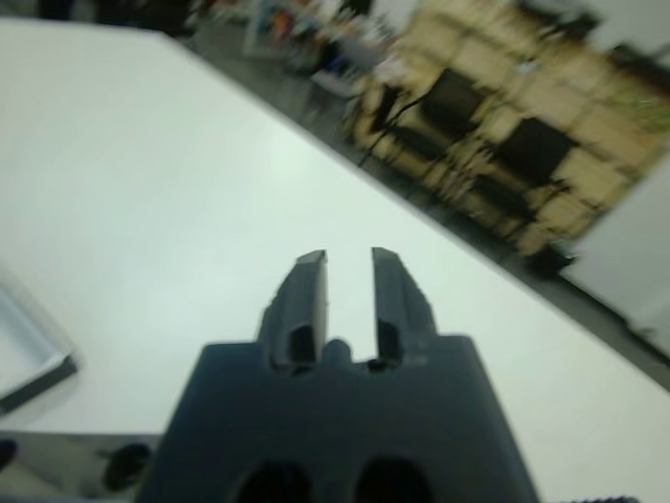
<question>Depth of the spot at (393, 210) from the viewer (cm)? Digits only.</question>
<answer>55.3</answer>
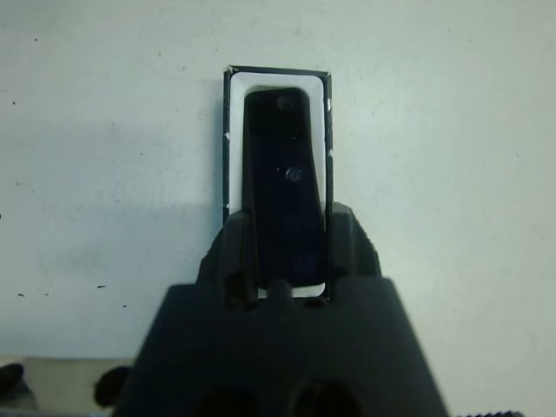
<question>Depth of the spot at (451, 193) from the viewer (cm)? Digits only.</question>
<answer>15.0</answer>
